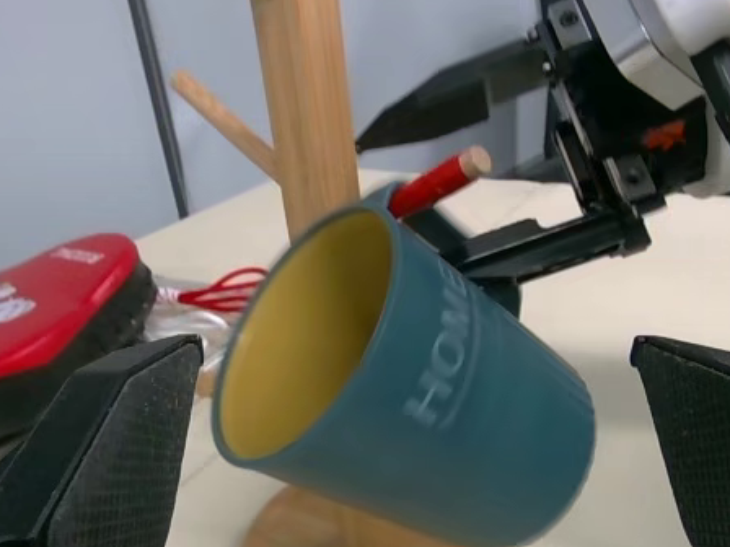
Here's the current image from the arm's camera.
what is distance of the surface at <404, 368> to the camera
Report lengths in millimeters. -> Roughly 155mm.
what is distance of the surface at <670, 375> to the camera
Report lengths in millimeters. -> Roughly 94mm.
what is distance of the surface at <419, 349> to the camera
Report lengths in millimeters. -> Roughly 157mm.
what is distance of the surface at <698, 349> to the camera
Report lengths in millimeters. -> Roughly 93mm.
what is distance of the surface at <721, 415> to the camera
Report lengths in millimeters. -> Roughly 79mm.
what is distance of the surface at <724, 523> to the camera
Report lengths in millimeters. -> Roughly 76mm.
